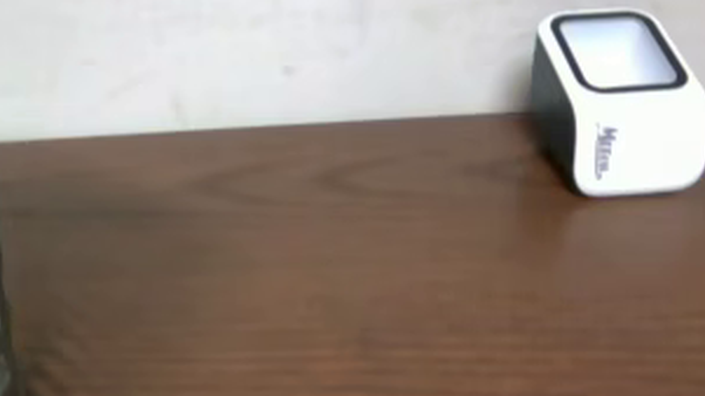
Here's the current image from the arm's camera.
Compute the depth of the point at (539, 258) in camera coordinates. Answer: The z-distance from the camera to the point at (539, 258) is 447 mm.
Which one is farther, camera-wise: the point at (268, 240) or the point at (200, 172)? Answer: For the point at (268, 240) versus the point at (200, 172), the deeper object is the point at (200, 172).
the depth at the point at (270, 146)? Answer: The range from the camera to the point at (270, 146) is 584 mm.
